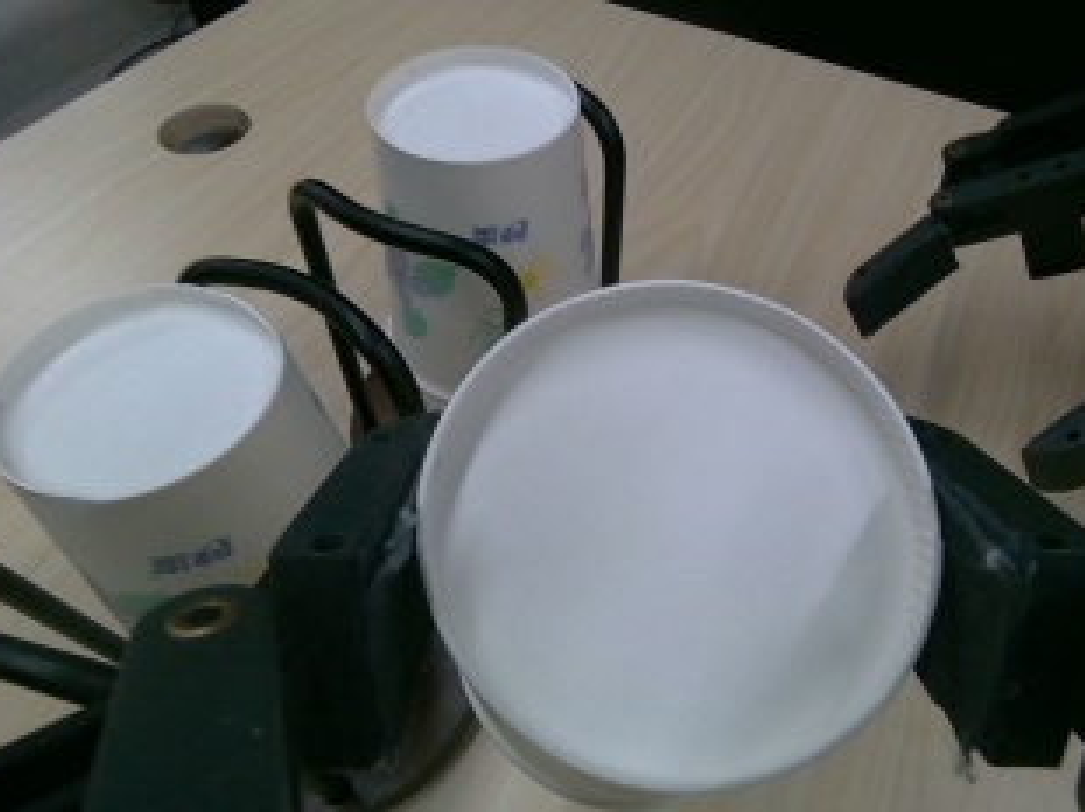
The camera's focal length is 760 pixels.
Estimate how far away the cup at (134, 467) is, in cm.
13.3
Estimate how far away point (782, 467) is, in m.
0.084
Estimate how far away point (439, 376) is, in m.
0.228
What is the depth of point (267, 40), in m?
0.483
